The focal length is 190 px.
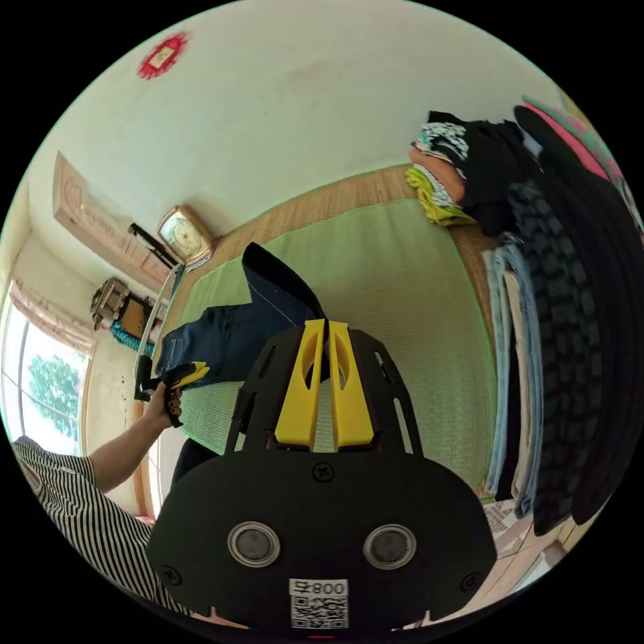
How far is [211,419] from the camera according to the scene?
380 mm

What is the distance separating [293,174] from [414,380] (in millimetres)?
736

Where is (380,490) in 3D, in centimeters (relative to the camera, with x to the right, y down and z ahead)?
(1.5, 4.6, 3.9)

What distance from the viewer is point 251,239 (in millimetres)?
631

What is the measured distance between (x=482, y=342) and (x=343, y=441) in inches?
10.80

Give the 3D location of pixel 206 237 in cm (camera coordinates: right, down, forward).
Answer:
(-56.0, -42.1, 71.5)

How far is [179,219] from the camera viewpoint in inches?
24.05

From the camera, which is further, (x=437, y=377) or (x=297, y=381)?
(x=437, y=377)

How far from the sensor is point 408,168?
442mm

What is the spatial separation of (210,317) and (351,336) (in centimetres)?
56.7

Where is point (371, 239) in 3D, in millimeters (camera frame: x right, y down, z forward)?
(104, -194, 380)

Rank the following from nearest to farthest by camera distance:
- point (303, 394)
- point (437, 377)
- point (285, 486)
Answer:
1. point (285, 486)
2. point (303, 394)
3. point (437, 377)

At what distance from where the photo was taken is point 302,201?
58.3 centimetres

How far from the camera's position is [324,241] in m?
0.443

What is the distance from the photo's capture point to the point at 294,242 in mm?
497

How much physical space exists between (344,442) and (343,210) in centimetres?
55.4

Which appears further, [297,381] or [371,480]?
[297,381]

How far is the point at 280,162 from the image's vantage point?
0.495 meters

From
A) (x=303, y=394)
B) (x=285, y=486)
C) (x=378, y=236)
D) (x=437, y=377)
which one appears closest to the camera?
(x=285, y=486)

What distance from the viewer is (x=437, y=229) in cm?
31.6

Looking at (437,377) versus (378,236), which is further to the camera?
(378,236)

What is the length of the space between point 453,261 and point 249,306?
478mm

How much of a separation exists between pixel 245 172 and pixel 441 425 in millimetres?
900
